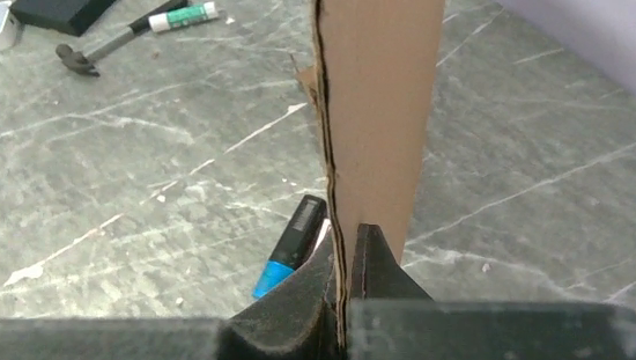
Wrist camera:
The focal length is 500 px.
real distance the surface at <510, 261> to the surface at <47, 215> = 44.3 cm
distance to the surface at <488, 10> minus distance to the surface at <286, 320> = 51.0 cm
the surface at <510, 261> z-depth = 41.9 cm
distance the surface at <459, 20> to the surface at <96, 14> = 46.6 cm
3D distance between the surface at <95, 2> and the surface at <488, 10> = 50.0 cm
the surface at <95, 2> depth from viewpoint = 67.6 cm
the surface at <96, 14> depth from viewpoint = 68.3 cm
